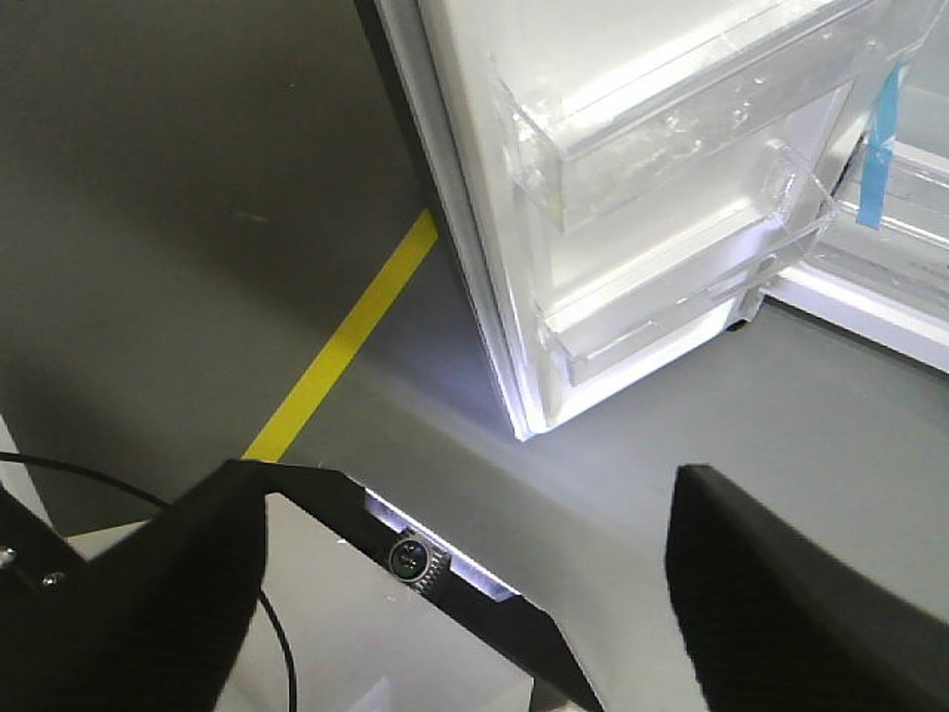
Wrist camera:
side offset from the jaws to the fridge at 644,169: Right: 10.8 centimeters
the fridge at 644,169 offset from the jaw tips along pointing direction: 36.1 centimeters
